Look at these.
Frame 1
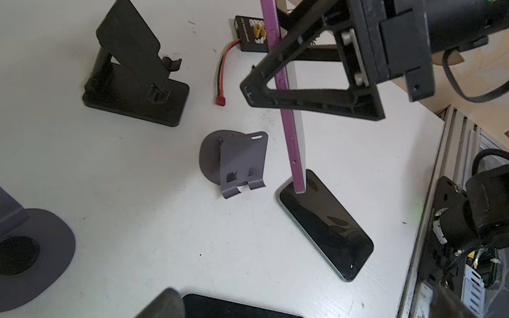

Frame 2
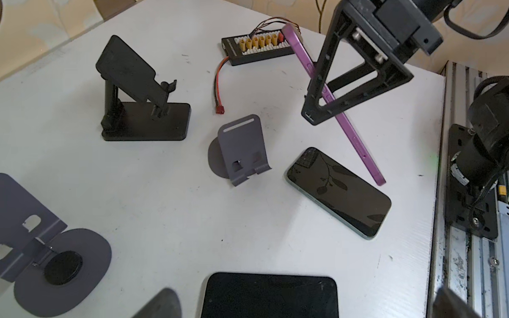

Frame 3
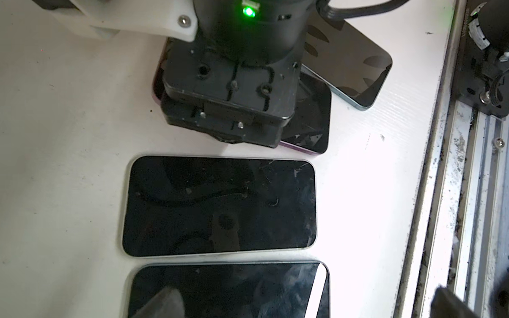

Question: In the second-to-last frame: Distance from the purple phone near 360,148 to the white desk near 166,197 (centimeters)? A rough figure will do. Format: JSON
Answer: {"answer_cm": 28}

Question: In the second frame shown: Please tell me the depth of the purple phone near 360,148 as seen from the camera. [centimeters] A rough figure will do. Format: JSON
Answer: {"answer_cm": 22}

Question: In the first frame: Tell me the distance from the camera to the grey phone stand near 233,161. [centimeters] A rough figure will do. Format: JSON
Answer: {"answer_cm": 35}

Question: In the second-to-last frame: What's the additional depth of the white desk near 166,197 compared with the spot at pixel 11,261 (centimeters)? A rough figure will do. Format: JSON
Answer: {"answer_cm": 9}

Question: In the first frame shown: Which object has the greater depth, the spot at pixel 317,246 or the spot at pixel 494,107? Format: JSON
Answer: {"answer": "spot at pixel 494,107"}

